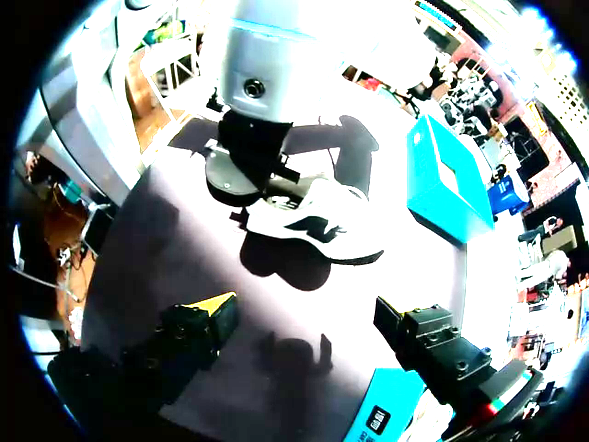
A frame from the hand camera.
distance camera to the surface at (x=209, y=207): 34cm
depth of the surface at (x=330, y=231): 31cm
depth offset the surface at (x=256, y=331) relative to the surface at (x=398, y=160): -26cm
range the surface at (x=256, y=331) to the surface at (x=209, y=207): 24cm
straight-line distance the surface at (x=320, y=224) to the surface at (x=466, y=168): 74cm
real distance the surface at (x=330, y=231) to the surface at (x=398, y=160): 41cm
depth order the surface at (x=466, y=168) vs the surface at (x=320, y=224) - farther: the surface at (x=466, y=168)
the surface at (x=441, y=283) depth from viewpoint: 43cm
